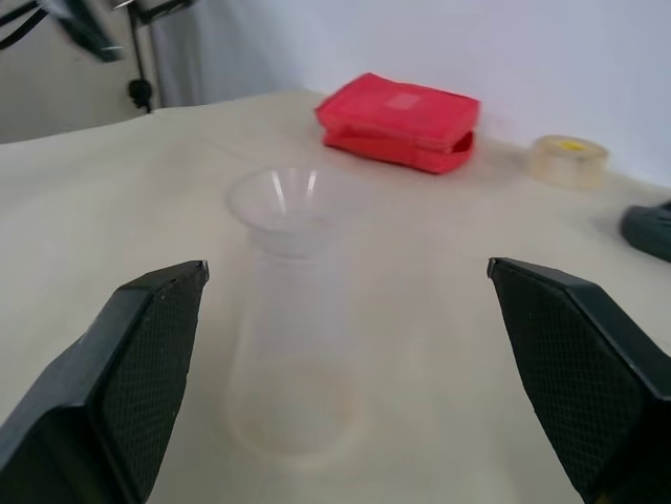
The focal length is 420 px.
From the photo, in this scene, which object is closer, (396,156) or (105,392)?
(105,392)

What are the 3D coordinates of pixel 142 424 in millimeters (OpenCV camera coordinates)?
(-30, 27, 65)

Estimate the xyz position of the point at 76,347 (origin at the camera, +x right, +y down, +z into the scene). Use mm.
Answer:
(-38, 14, 62)

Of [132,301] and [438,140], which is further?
[438,140]

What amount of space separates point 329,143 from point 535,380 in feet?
2.016

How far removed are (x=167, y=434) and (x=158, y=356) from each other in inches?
0.60

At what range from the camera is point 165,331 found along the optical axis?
0.239ft

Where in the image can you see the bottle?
(294, 357)

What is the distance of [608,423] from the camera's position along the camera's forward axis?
6.2 cm

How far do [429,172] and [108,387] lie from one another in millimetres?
579

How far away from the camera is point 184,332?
8.2cm

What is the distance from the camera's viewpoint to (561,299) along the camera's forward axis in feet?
0.236

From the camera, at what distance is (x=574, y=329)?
6.9 cm

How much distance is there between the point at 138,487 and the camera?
0.064 meters

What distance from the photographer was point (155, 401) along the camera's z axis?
2.71 inches

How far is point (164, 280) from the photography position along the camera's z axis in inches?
3.09

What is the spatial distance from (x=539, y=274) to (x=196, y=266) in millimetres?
74
